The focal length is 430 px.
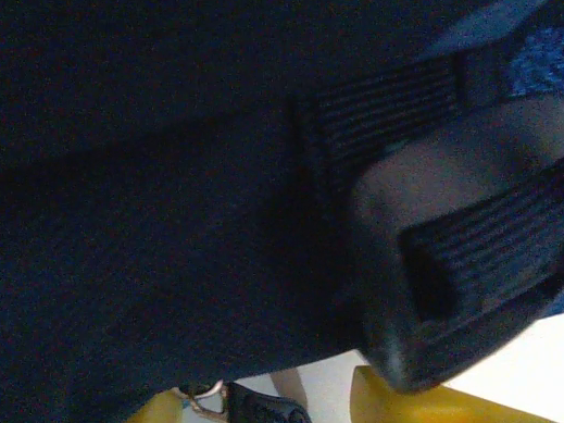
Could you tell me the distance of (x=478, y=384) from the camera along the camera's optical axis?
120 millimetres

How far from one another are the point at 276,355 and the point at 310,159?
0.03 m

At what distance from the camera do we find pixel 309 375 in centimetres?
11.3

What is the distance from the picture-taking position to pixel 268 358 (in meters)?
0.06

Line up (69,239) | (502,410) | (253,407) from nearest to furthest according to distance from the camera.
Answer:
(69,239)
(502,410)
(253,407)

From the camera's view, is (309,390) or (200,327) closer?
(200,327)

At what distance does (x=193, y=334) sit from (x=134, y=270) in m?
0.01

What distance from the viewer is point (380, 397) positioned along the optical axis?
2.93 inches

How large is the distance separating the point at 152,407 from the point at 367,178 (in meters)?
0.05

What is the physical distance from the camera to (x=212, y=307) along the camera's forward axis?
0.05 metres

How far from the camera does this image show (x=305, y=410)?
0.11 m

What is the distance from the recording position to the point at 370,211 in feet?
0.17

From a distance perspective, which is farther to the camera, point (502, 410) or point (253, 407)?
point (253, 407)

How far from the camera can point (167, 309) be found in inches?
2.07

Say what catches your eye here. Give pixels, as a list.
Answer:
- strap buckle [475,268]

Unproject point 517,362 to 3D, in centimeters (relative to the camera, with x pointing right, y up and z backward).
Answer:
(6.8, -4.4, -12.4)

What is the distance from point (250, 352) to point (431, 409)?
0.04m

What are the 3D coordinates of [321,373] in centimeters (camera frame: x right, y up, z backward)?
(1.0, -4.4, -11.4)
